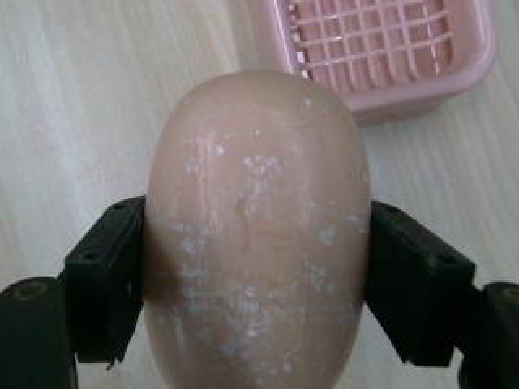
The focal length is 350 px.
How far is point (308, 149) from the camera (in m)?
0.070
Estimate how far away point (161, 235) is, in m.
0.076
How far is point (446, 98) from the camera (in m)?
0.137
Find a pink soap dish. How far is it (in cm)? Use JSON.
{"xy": [398, 52], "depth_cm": 14.6}
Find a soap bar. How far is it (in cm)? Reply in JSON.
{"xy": [260, 195], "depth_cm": 6.9}
